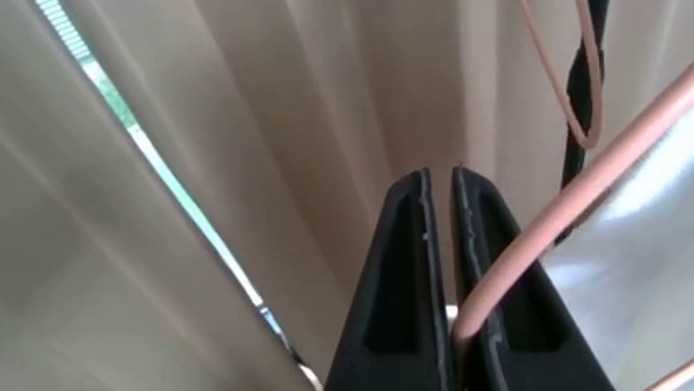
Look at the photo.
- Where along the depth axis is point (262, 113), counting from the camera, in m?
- about 0.652 metres
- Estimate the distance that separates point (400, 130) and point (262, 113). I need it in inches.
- about 7.8 inches
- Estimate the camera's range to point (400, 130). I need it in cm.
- about 74.9 centimetres
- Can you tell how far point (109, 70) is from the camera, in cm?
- about 51.7 centimetres
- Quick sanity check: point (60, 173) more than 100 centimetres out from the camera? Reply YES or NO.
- NO
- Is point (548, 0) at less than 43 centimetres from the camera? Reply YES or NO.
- NO
